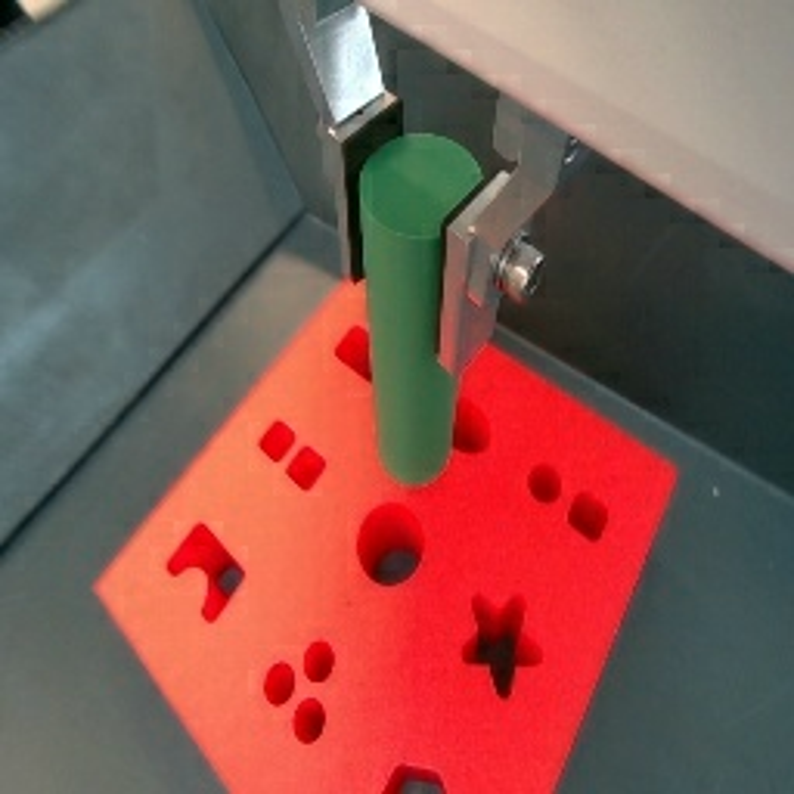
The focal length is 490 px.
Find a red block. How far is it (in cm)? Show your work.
Location: (311, 618)
Edge pixels: (195, 461), (584, 711)
Size in the image = √((584 - 195)² + (711 - 461)²) = 462 px
Actual size ≈ 23.1 cm
Depth = focal length · actual size / size in the image = 490 · 23.1 / 462 = 24.5 cm
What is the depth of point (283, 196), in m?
0.458
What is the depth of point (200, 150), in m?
0.423
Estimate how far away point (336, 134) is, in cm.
12.2
